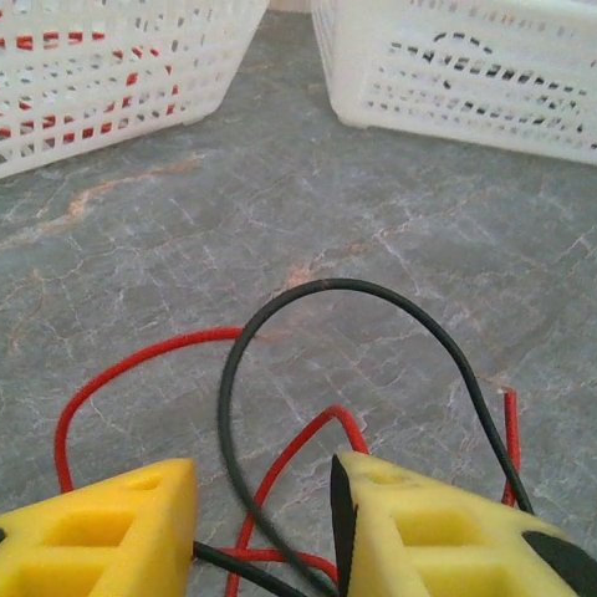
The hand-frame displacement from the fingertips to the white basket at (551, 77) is 17.1 cm to the right, 6.5 cm up and 25.2 cm forward.
